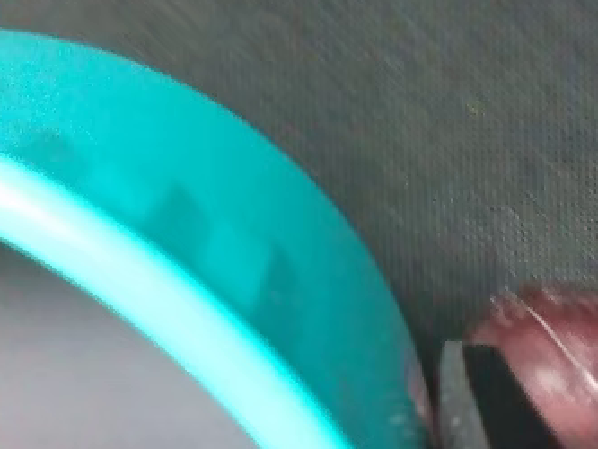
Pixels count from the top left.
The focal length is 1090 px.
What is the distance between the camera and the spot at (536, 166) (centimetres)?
That's 27.0 cm.
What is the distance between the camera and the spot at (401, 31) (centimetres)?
That's 26.9 cm.
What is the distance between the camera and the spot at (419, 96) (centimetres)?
That's 27.1 cm.
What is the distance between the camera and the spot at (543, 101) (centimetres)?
That's 26.7 cm.
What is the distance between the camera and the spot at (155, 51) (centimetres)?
That's 27.9 cm.
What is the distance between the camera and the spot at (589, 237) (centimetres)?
That's 27.2 cm.
